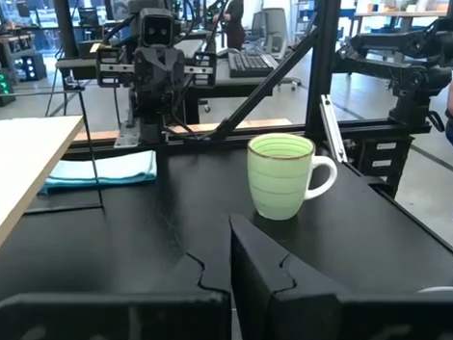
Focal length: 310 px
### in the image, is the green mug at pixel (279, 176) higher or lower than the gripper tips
higher

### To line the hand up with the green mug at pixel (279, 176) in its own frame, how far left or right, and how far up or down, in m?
right: 0.090 metres, then down: 0.080 metres

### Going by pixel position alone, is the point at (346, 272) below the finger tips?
yes

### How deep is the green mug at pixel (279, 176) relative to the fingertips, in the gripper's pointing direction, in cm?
around 27.6 centimetres

